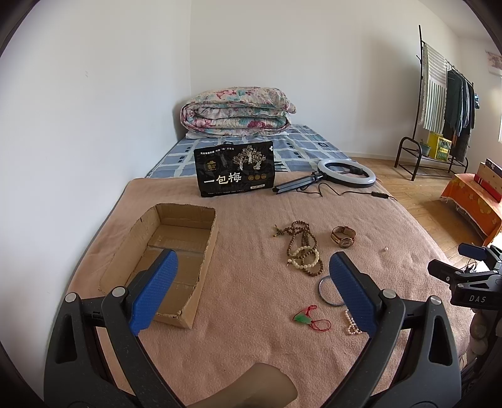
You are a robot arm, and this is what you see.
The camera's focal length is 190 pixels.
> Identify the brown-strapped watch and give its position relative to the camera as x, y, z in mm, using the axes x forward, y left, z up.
(392, -211, -98)
